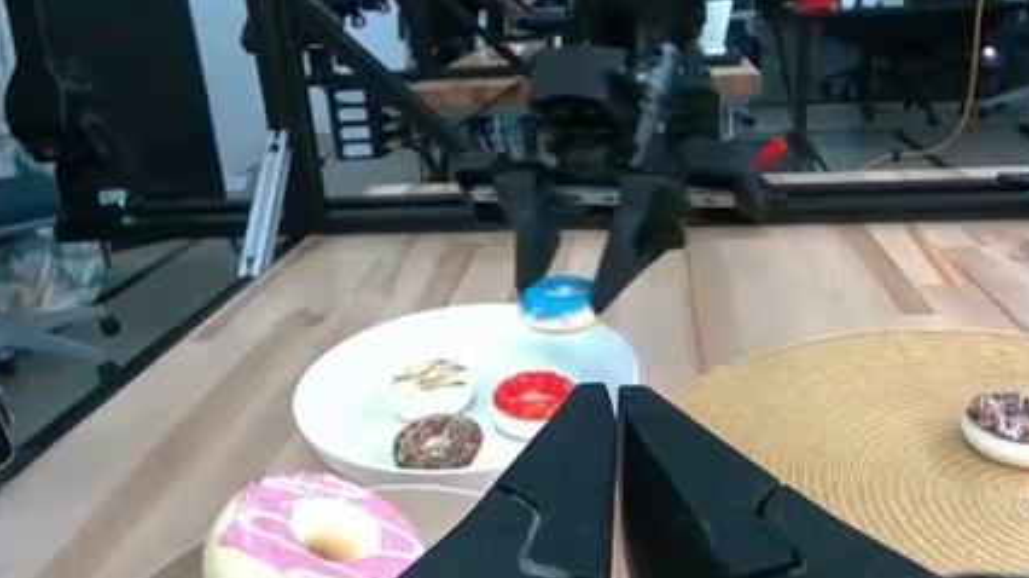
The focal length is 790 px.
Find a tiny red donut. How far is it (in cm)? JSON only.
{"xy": [532, 392], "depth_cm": 43.2}
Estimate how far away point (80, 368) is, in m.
2.30
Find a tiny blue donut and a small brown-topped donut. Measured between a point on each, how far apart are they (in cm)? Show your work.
Tiny blue donut: at (559, 298), depth ≈ 42.5 cm
Small brown-topped donut: at (440, 441), depth ≈ 39.7 cm
Offset in the image plane ≈ 9.4 cm
Depth offset = 42.5 − 39.7 = 2.8 cm
Total distance = √(offset in the image plane² + depth offset²) = √(9.4² + 2.8²) = 9.8 cm
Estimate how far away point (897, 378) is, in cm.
46.1
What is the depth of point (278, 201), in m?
0.76
